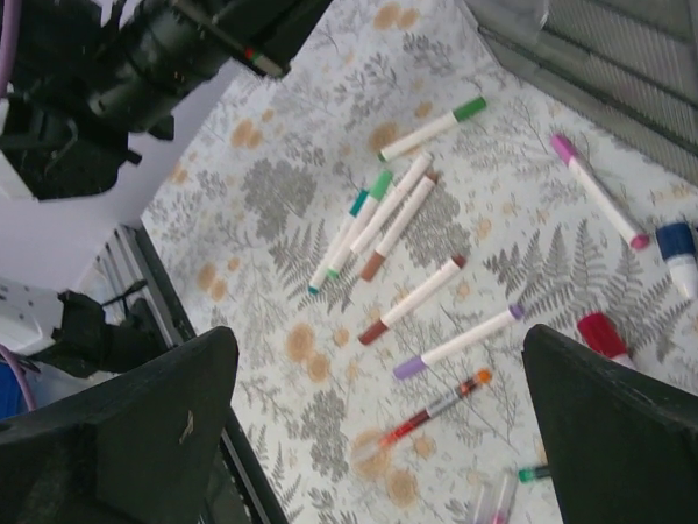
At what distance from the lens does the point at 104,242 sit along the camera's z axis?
0.923 meters

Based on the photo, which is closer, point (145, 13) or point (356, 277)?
point (145, 13)

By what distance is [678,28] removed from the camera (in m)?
0.208

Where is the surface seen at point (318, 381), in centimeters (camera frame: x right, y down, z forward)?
(-3.0, 11.8, 49.9)

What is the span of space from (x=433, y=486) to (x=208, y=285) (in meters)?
0.409

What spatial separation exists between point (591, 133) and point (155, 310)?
1.968 ft

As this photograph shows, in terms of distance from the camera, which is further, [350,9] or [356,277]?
[350,9]

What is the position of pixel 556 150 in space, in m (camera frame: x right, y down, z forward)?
(0.172, -0.092, 0.408)

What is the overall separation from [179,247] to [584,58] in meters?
0.611

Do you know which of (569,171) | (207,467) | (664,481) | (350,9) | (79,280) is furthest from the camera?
(79,280)

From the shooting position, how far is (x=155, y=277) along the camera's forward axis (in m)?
0.777

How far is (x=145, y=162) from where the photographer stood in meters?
0.885

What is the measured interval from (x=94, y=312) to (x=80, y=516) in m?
0.621

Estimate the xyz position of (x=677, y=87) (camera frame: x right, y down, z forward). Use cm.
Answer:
(16.7, -8.9, 24.5)

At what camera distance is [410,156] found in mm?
520

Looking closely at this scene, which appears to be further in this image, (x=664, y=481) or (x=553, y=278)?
(x=553, y=278)

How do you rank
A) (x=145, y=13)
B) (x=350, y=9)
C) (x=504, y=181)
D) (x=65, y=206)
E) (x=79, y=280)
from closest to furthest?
(x=145, y=13) < (x=504, y=181) < (x=350, y=9) < (x=65, y=206) < (x=79, y=280)

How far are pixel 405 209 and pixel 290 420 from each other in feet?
0.787

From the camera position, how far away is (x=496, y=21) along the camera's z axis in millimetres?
359

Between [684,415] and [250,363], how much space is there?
53.2cm

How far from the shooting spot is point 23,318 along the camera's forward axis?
0.553 metres

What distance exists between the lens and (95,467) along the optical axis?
0.256ft

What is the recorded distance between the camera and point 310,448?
478 mm
